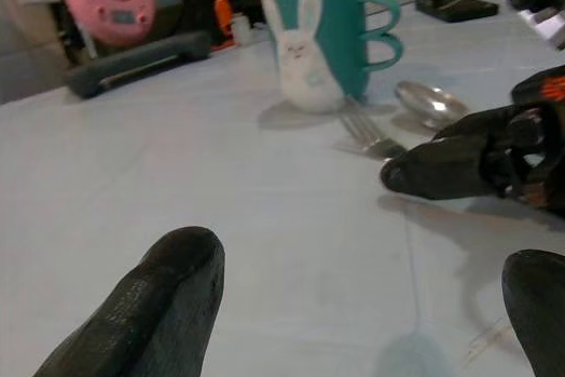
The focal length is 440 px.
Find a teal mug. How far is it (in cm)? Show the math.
Position in the image: (315, 15)
Edges: (277, 51), (388, 32)
Span in the image = √((388 − 277)² + (51 − 32)²) = 113 px
True span ≈ 8.9 cm
Depth = focal length × true span ÷ span in the image = 440 × 8.9 ÷ 113 = 34.7 cm
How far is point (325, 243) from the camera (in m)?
0.23
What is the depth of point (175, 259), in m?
0.08
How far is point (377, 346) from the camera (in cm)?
16.8
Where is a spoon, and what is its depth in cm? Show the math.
Position in the image: (437, 109)
Edges: (420, 121), (437, 87)
Span in the image = √((437 − 420)² + (121 − 87)²) = 38 px
True span ≈ 2.9 cm
Depth = focal length × true span ÷ span in the image = 440 × 2.9 ÷ 38 = 33.6 cm
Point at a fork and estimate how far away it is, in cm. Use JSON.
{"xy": [372, 142], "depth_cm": 31.3}
